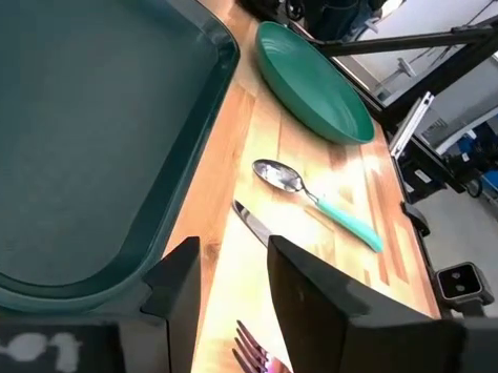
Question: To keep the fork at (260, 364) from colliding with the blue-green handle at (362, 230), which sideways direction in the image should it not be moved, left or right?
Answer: right

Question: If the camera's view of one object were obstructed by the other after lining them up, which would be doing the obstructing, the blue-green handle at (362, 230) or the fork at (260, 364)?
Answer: the fork

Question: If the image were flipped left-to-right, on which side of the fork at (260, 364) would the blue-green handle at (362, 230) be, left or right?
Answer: left

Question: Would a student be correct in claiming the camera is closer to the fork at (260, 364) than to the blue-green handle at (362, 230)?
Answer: yes

